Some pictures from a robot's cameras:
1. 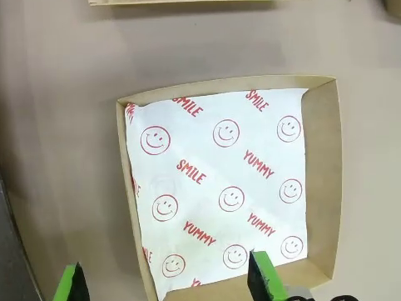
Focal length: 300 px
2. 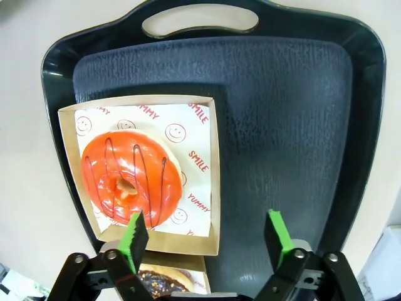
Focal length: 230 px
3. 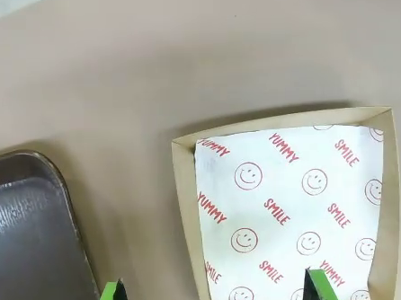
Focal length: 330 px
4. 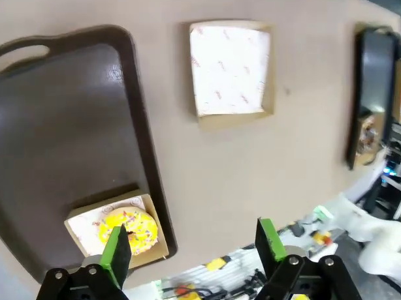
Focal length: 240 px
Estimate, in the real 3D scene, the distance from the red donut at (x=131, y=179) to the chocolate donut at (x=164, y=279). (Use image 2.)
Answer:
15.3 cm
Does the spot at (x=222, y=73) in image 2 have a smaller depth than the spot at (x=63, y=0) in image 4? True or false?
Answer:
true
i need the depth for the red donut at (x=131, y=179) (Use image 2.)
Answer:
15.4 cm
